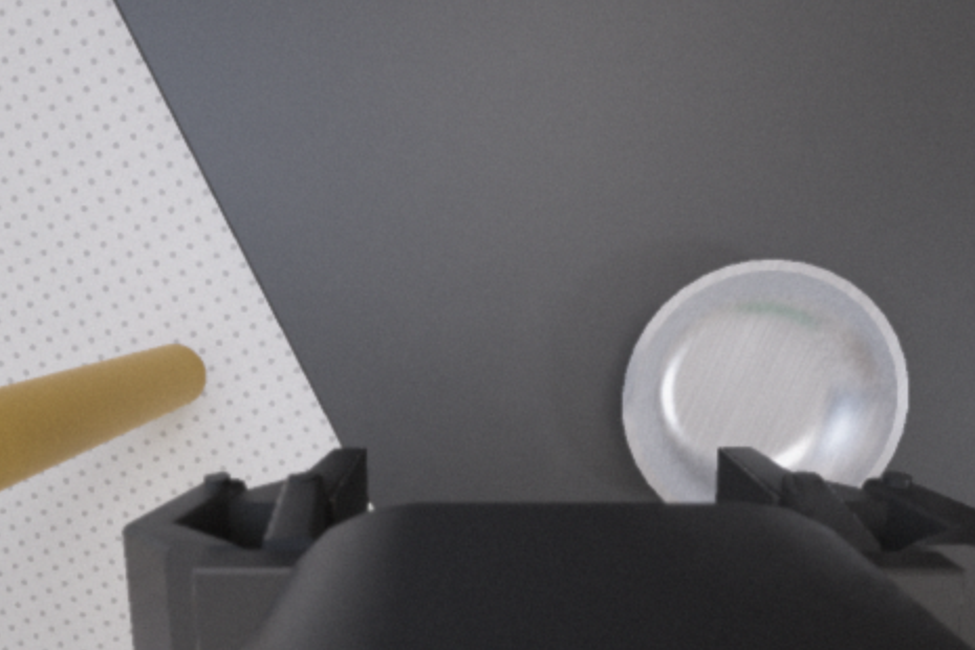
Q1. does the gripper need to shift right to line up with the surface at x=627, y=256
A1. yep

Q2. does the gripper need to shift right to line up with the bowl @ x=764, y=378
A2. yep

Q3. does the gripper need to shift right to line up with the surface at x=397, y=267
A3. nope

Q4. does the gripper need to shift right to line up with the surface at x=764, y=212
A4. yep

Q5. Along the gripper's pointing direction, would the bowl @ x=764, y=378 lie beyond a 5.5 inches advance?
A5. nope

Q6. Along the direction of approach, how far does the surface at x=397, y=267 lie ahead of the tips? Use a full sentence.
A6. The approach-axis offset between the TCP and the surface at x=397, y=267 is 77 millimetres.

